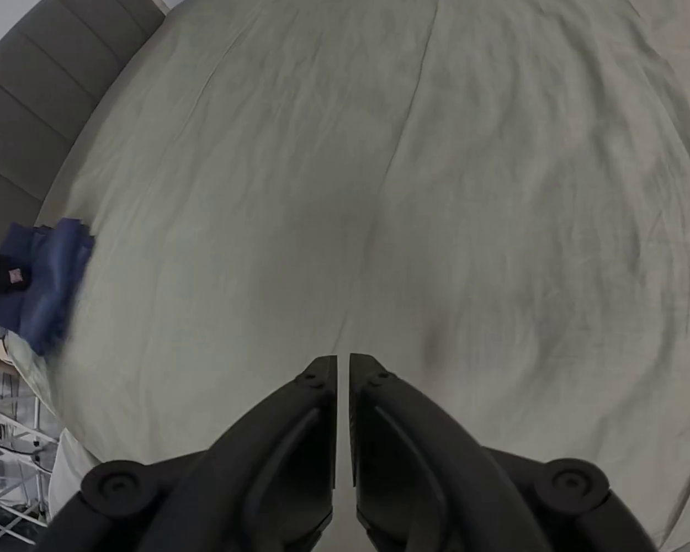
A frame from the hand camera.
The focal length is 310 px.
how far apart the spot at pixel (485, 70) and the spot at pixel (575, 411)
Answer in cm. Roughly is fine. 22
Which one's further back, the spot at pixel (485, 70) or the spot at pixel (529, 259)? spot at pixel (485, 70)
quick q: the spot at pixel (261, 210) under 40 cm from the cam? Answer yes or no. Yes.
Tell me how far into the scene the spot at pixel (136, 204) sits, measured from the camera. Answer in cm. Roughly is fine. 28
Is the spot at pixel (575, 411) further back in the scene than the spot at pixel (552, 70)? Answer yes or no. No.
How far is the spot at pixel (325, 198) from me, looking through this camera (cm)? Roughly is fine. 20
